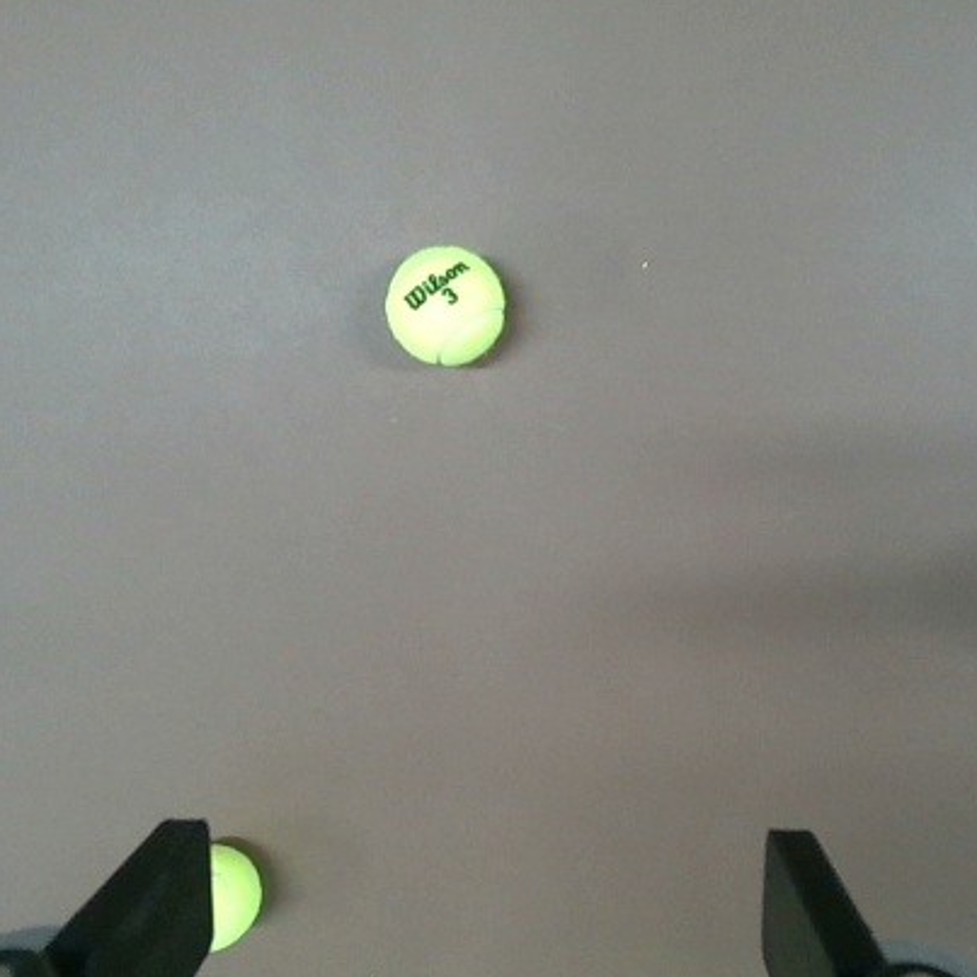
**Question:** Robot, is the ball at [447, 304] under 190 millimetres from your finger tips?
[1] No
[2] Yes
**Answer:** 1

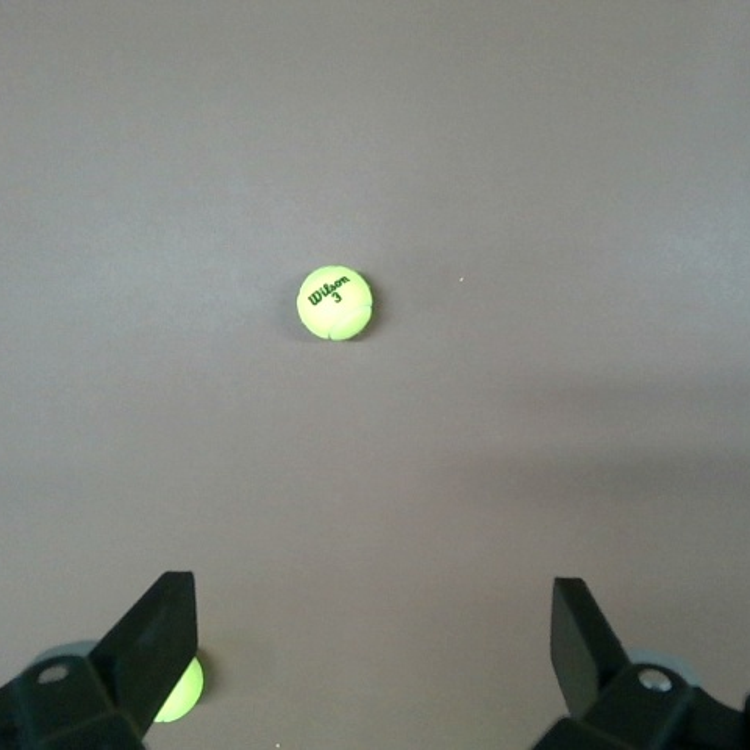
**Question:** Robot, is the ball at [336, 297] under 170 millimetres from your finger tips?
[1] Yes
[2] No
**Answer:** 2

